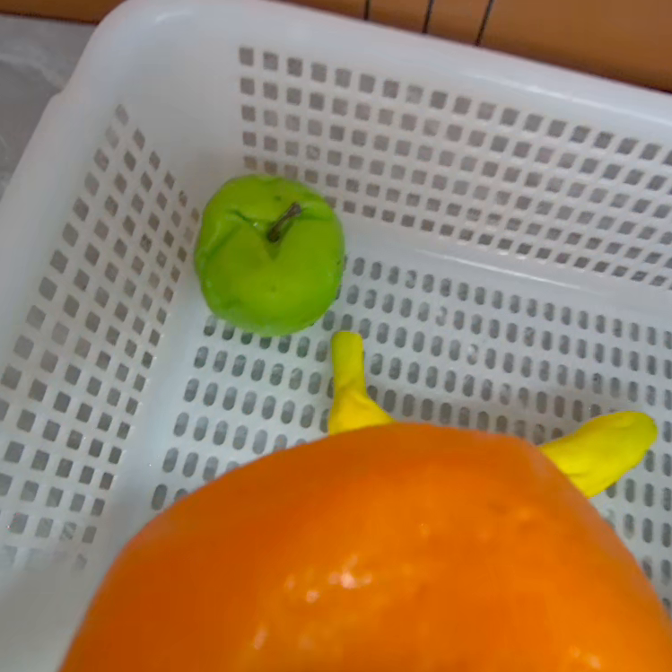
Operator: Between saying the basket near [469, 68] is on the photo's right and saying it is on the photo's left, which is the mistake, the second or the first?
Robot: The second
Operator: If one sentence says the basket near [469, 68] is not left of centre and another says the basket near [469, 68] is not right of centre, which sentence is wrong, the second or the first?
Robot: The second
